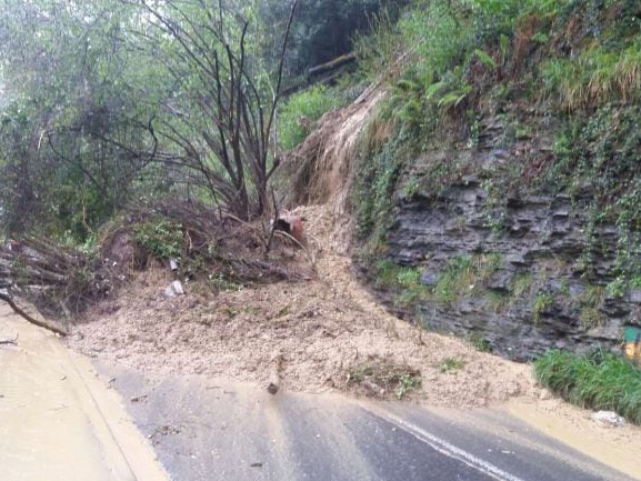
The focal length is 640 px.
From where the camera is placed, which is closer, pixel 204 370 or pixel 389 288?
pixel 204 370

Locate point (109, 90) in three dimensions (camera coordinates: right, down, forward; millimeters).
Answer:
(-3766, -2675, 11407)

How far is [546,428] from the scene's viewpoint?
19.5 feet

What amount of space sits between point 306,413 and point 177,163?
314 inches

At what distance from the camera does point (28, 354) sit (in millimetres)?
7987

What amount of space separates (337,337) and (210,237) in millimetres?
3897

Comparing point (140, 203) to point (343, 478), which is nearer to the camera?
point (343, 478)

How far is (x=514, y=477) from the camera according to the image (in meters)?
4.89

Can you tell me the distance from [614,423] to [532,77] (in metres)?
4.53

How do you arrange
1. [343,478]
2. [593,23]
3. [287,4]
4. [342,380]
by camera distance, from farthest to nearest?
[287,4]
[593,23]
[342,380]
[343,478]

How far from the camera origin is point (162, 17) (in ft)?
35.8

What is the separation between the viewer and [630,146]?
6.80 meters

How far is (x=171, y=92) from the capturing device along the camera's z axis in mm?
12280

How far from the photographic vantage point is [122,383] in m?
6.89

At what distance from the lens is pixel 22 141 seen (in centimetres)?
1116

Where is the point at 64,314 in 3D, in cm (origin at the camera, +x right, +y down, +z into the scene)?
(-383, 112, 958)

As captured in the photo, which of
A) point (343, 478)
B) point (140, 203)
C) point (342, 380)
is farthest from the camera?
point (140, 203)

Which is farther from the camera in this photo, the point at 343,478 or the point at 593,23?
the point at 593,23

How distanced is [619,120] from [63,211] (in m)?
9.77

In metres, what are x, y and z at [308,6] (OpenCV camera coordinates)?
(-0.33, -6.22, 17.11)

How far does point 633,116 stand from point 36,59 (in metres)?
9.21

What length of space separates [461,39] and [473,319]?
440 cm

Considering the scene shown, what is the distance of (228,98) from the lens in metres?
12.4
